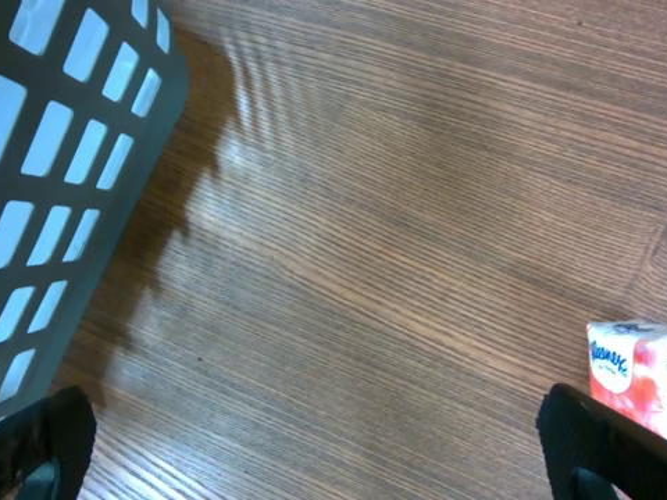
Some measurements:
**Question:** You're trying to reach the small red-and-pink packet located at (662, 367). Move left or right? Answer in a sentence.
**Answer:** That's right.

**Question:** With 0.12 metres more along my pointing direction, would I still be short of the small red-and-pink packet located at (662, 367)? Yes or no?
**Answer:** no

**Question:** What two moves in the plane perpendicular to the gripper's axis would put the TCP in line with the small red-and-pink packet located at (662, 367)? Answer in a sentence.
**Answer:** It's 0.125 metres right and 0.037 metres down in the gripper's frame.

